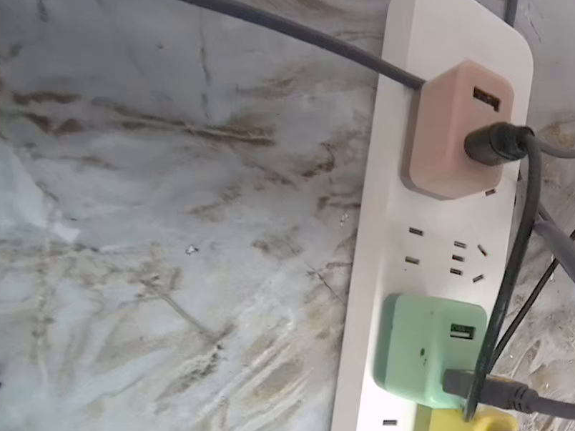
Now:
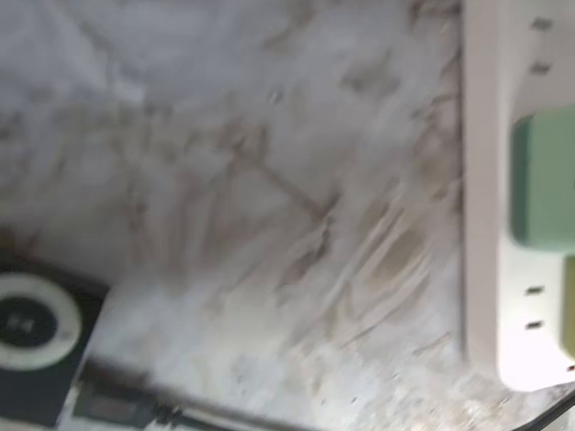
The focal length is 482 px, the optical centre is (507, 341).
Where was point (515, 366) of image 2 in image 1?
out of view
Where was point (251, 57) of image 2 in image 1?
[179, 218]
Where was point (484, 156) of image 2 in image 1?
[361, 314]
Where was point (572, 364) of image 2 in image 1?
out of view
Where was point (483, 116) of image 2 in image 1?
[364, 284]
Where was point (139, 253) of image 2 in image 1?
[35, 357]
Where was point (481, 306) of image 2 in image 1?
out of view
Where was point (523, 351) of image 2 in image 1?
out of view
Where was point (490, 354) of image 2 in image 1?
out of view
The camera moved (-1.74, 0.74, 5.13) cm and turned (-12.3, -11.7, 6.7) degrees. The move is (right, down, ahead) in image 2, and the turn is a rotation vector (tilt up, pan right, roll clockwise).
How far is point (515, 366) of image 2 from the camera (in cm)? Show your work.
In image 1: out of view, so can't triangulate
Depth by eye: about 18.8 cm
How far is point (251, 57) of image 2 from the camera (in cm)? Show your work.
In image 1: (179, 218)
Lens distortion: small, but non-square pixels can throw off triangulation
Depth by eye: about 14.7 cm
